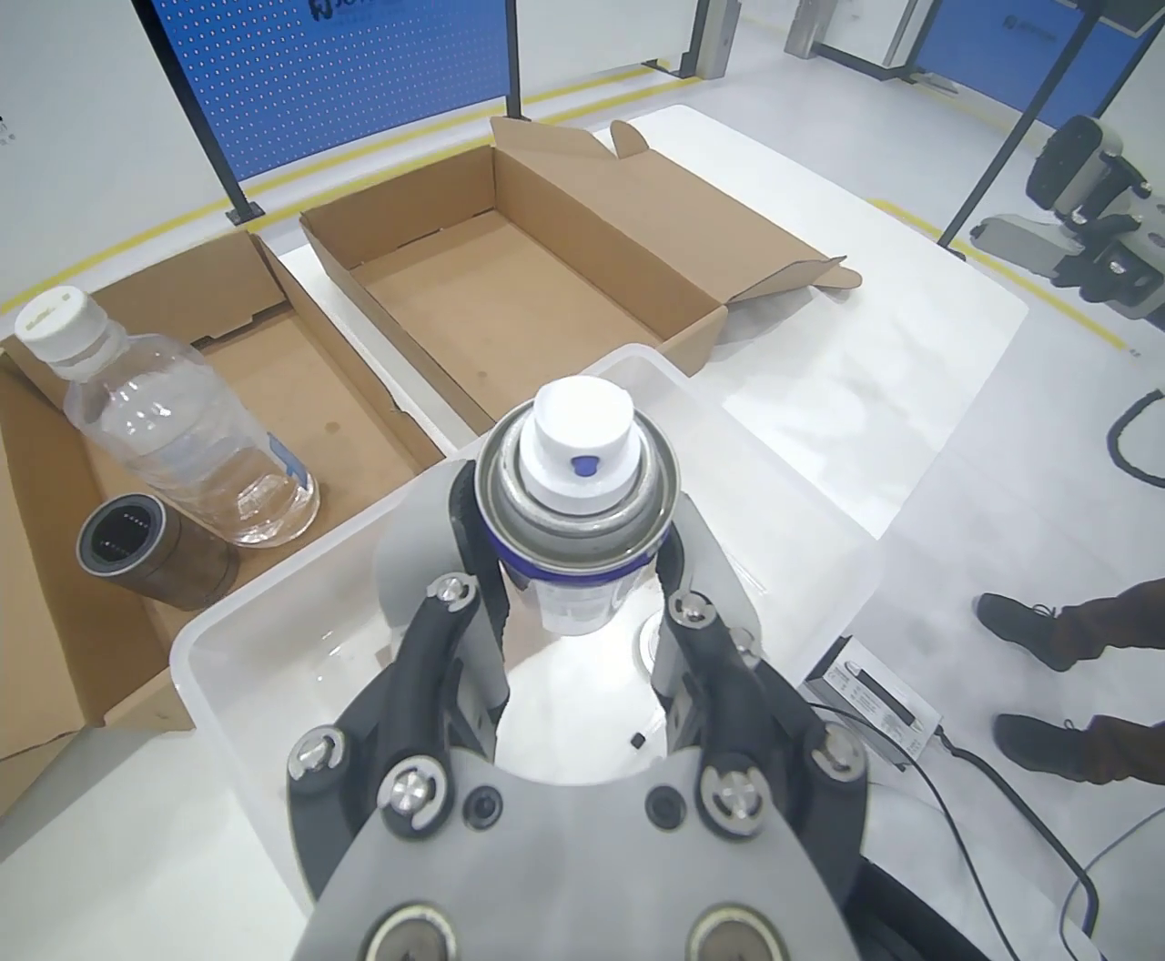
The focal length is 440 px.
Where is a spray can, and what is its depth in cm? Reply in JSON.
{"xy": [576, 481], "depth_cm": 8.9}
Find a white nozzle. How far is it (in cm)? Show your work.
Location: (580, 445)
Opposite edges: (564, 512), (597, 378)
Size in pixels = √((597 - 564)² + (512 - 378)²) = 138 px
Physical size ≈ 2.8 cm
Depth = focal length × physical size / size in pixels = 440 × 2.8 / 138 = 8.9 cm
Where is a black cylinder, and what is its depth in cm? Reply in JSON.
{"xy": [135, 541], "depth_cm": 23.7}
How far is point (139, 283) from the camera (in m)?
0.317
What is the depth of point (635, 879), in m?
0.052
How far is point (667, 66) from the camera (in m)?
2.742
